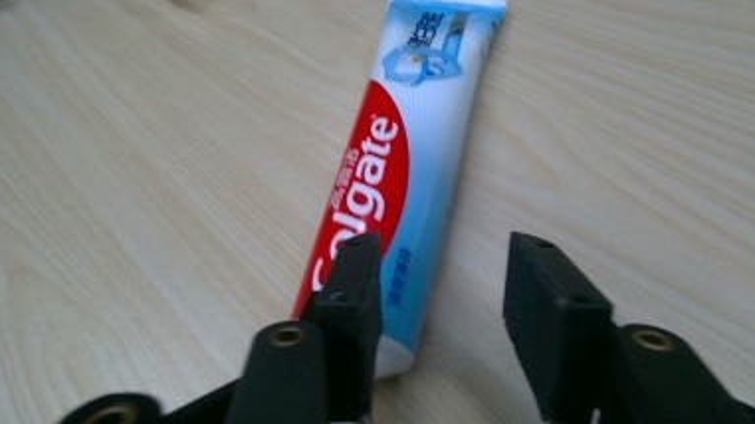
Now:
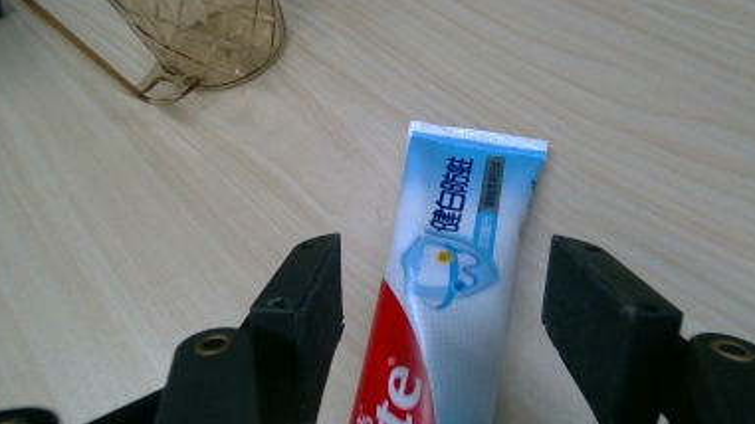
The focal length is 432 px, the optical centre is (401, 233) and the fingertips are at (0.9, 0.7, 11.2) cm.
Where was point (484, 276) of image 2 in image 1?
[449, 69]
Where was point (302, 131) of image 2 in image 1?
[298, 11]
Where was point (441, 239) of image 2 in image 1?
[415, 51]
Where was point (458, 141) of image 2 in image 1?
[432, 2]
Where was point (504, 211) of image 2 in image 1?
[467, 37]
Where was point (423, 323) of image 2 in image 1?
[400, 96]
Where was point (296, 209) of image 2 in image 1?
[293, 64]
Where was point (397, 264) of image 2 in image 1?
[379, 65]
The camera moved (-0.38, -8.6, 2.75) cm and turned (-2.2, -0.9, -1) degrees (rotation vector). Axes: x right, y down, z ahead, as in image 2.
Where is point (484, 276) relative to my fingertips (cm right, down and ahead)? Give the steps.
In image 1: (449, 69)
Lens distortion: small
Without the rotation = (449, 69) rotated by (2.2, 0.9, 1) degrees = (460, 50)
Disparity in y = 50 - 276 = -226 px
Pixels from centre = 50 - 233 = -183 px
Depth = (focal length * move down - pixels from centre * move ahead) / disparity = (432 * (-8.6) - (-183) * 2.75) / (-226) = (-3715.2 - (-503.25)) / (-226) = -3211.95 / (-226) = 14.2 cm
Right of the camera = (x - centre x) * depth / focal length = (484 - 401) * 14.2 / 432 = 2.7 cm
Down from the camera = (y - centre y) * depth / focal length = (276 - 233) * 14.2 / 432 = 1.4 cm
From the fingertips = (right, down, depth) - fingertips = (2.7, 1.4, 14.2) - (0.9, 0.7, 11.2) = (1.8, 0.7, 3.0) cm
Between the fingers? no
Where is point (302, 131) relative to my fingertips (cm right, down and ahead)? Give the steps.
In image 1: (298, 11)
Lens distortion: small
Without the rotation = (298, 11) rotated by (2.2, 0.9, 1) degrees = (307, -11)
Disparity in y = -11 - 131 = -142 px
Pixels from centre = -11 - 233 = -244 px
Depth = (focal length * move down - pixels from centre * move ahead) / disparity = (432 * (-8.6) - (-244) * 2.75) / (-142) = (-3715.2 - (-671)) / (-142) = -3044.2 / (-142) = 21.4 cm
Right of the camera = (x - centre x) * depth / focal length = (302 - 401) * 21.4 / 432 = -4.9 cm
Down from the camera = (y - centre y) * depth / focal length = (131 - 233) * 21.4 / 432 = -5.1 cm
From the fingertips = (right, down, depth) - fingertips = (-4.9, -5.1, 21.4) - (0.9, 0.7, 11.2) = (-5.8, -5.8, 10.2) cm
Between the fingers? no
